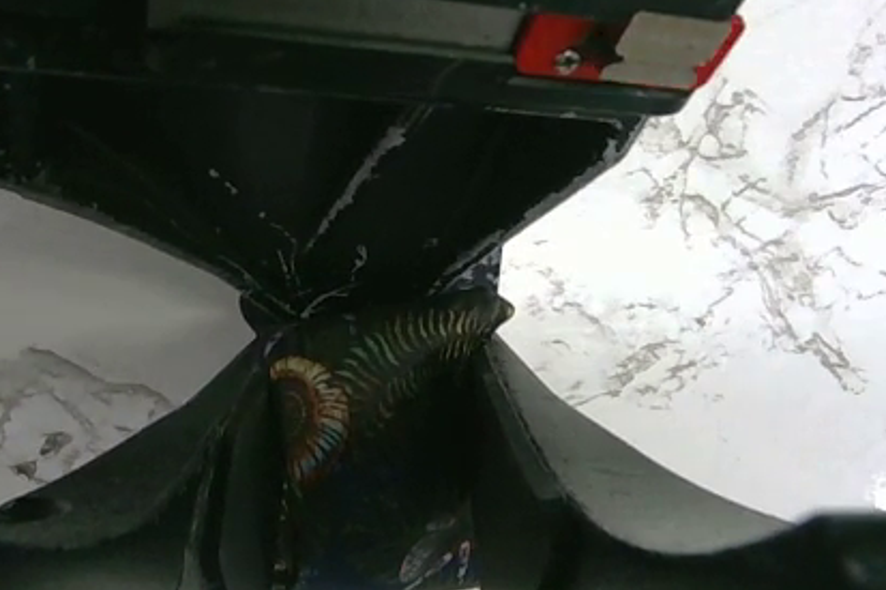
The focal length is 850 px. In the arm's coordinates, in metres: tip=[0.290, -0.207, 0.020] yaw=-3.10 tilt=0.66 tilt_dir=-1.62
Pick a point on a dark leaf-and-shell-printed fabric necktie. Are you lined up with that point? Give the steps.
Dark leaf-and-shell-printed fabric necktie: at (367, 387)
Spot straight below the gripper: (374, 347)
Error right in the image ≈ -0.003 m
Error up in the image ≈ 0.003 m
Image right, in the arm's axes = (cos(yaw), sin(yaw)) = (cos(-3.10), sin(-3.10)) = (-0.999, -0.042)
Image up, in the arm's axes = (-sin(yaw), cos(yaw)) = (0.042, -0.999)
Move = error right · image right + error up · image up = -0.003 · (-0.999, -0.042) + 0.003 · (0.042, -0.999) = (0.003, -0.003) m
Goal = tip + move = (0.290, -0.207) + (0.003, -0.003) = (0.293, -0.210) m
Distance to move = √(0.003² + (-0.003)²) = 0.004 m
Lined up (within 0.02 m)? 0.004 < 0.02, so yes
